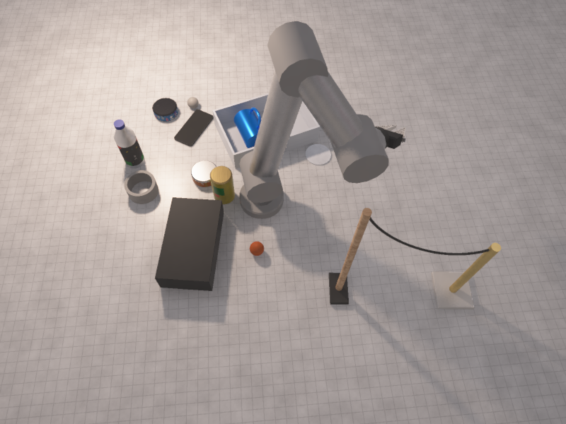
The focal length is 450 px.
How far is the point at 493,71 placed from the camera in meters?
1.73

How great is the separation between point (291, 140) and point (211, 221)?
392 millimetres

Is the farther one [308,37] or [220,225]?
[220,225]

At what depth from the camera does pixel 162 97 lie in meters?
1.62

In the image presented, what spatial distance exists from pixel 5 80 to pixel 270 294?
4.147 ft

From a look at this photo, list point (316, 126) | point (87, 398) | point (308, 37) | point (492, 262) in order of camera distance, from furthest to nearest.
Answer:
1. point (316, 126)
2. point (492, 262)
3. point (87, 398)
4. point (308, 37)

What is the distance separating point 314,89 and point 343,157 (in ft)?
0.51

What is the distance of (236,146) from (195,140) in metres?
0.14

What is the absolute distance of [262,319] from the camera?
4.048ft

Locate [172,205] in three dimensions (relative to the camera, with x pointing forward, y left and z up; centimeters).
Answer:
(131.9, 32.3, 1.8)

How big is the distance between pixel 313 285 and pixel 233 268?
23.4 centimetres

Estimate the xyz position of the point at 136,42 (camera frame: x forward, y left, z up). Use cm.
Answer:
(176.1, 56.9, 66.3)

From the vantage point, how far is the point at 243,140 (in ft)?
5.02

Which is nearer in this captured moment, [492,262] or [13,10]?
[492,262]

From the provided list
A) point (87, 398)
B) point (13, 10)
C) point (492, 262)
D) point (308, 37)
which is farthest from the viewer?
point (13, 10)

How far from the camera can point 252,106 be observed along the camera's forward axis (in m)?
1.56

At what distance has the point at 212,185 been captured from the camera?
1333 mm

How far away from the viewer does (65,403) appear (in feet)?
3.67

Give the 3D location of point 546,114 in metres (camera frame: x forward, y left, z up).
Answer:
(1.622, -0.946, 0.349)

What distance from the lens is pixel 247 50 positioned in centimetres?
175.1

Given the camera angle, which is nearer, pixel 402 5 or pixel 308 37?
pixel 308 37

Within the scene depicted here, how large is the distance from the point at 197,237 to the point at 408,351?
0.65 metres

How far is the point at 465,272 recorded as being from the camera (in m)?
1.16
